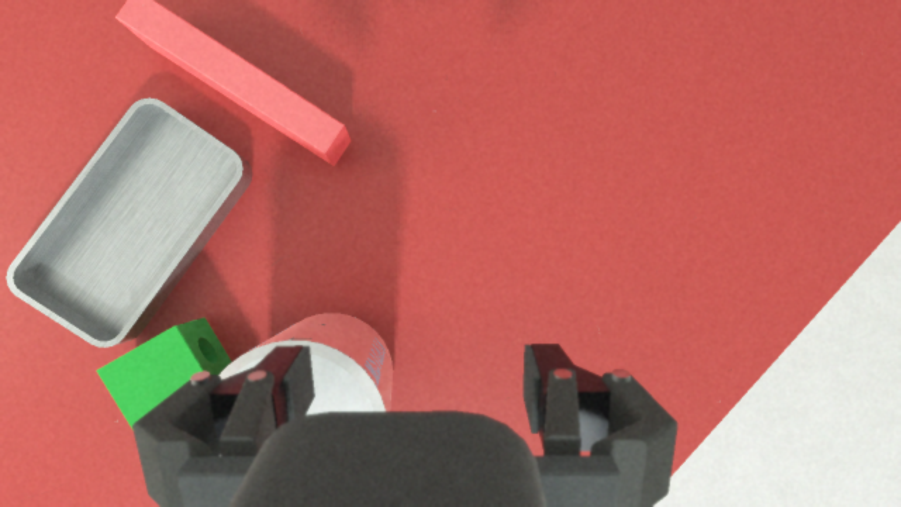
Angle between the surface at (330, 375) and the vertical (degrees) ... 90 deg
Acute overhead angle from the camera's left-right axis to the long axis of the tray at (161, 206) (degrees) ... 55 deg
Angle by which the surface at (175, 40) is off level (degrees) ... 0 deg
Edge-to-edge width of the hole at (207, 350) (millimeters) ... 17 mm
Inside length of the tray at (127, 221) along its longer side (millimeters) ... 124 mm
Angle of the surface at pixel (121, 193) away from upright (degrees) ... 90 deg
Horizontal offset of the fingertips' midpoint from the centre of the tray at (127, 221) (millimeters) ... 166 mm
